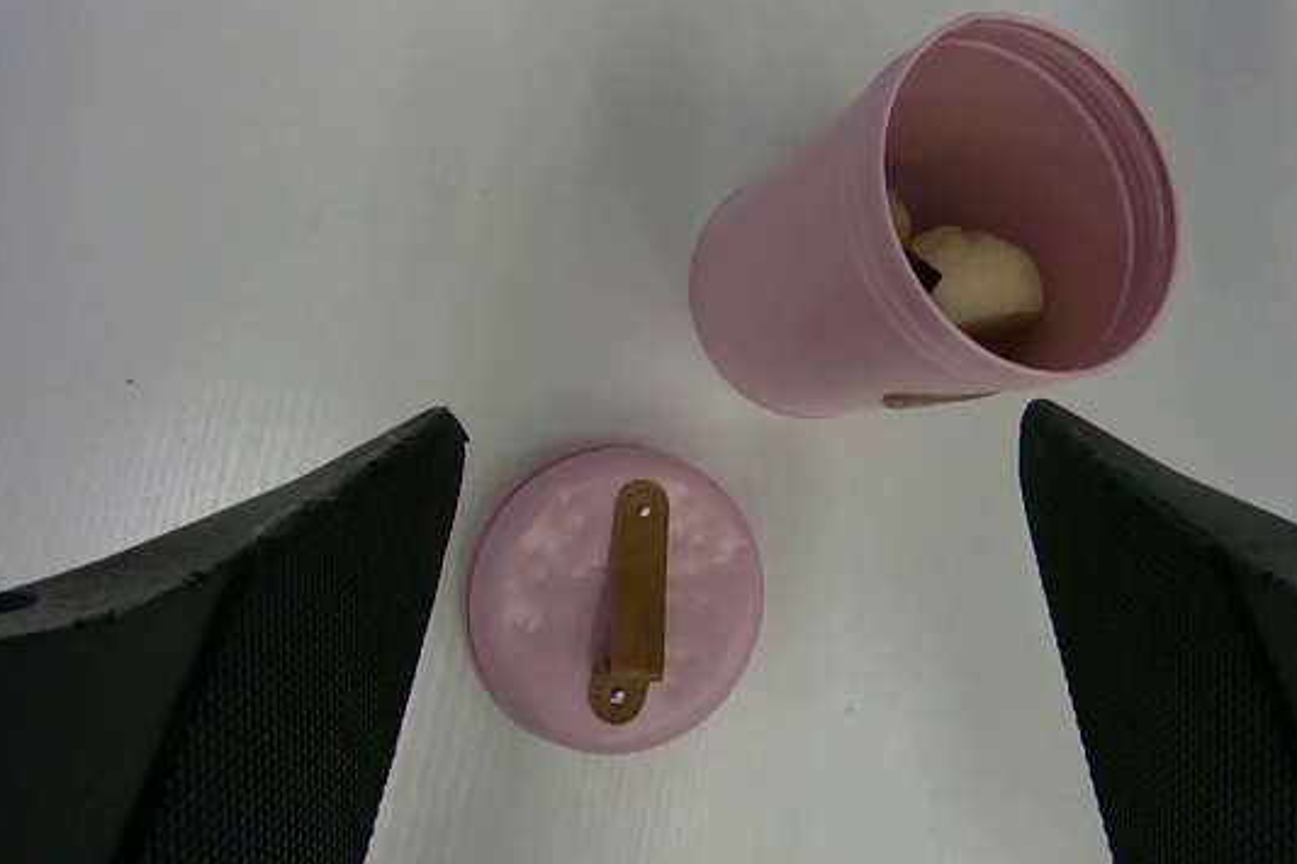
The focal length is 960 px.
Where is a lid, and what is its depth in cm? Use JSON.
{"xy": [616, 599], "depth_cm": 32.6}
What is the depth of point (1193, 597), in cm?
9.0
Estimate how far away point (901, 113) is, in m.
0.320
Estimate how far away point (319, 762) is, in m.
0.100
